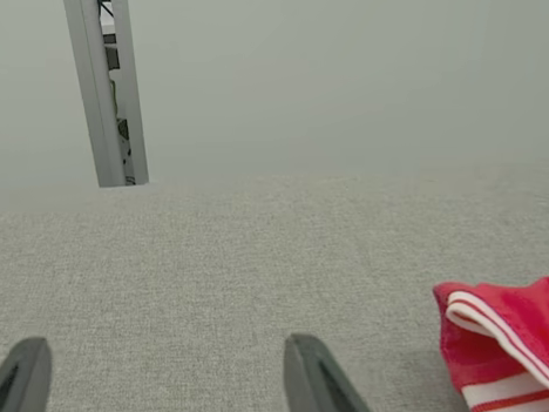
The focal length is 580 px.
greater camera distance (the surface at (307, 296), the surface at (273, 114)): The surface at (273, 114).
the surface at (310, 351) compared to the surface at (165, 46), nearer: The surface at (310, 351).
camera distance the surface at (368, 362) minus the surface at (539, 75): -50.4 cm.
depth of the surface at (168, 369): 23.8 cm.
